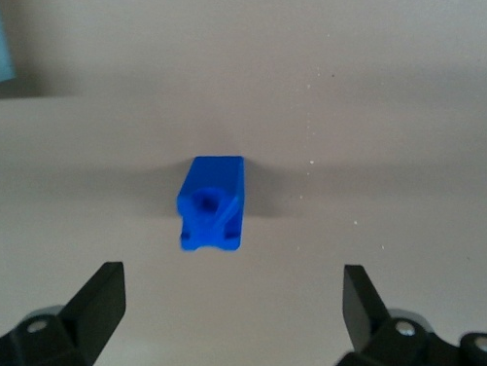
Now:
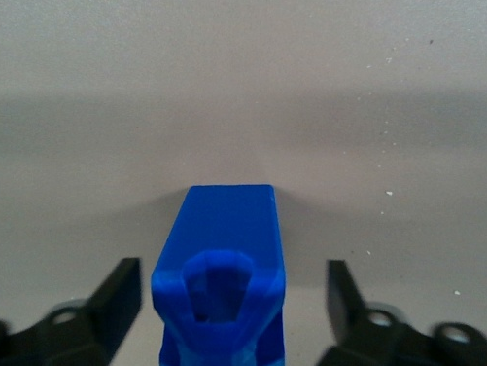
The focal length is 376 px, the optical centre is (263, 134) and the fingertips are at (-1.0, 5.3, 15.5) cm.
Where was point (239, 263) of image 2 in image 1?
[218, 193]
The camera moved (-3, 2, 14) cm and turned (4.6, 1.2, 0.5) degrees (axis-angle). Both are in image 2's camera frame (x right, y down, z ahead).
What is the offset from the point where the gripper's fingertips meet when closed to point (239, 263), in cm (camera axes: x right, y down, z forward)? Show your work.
In image 1: (218, 193)
Lens distortion: small
With the camera's turn undone = (218, 193) rotated by (-4.6, -1.2, -0.5) degrees = (210, 225)
Shift in y = 225 - 263 = -38 px
Pixels from centre = 225 - 134 = 91 px
Depth = (focal length × move down - pixels from centre × move ahead) / shift = (376 × 2 - 91 × 14) / (-38) = (752 - 1274) / (-38) = -522 / (-38) = 13.7 cm
Right of the camera = (x - centre x) × depth / focal length = (239 - 263) × 13.7 / 376 = -0.9 cm
Down from the camera = (y - centre y) × depth / focal length = (263 - 134) × 13.7 / 376 = 4.7 cm
From the fingertips = (right, down, depth) - fingertips = (-0.9, 4.7, 13.7) - (-1.0, 5.3, 15.5) = (0.1, -0.6, -1.8) cm
Would the fingertips close on that exact spot? yes
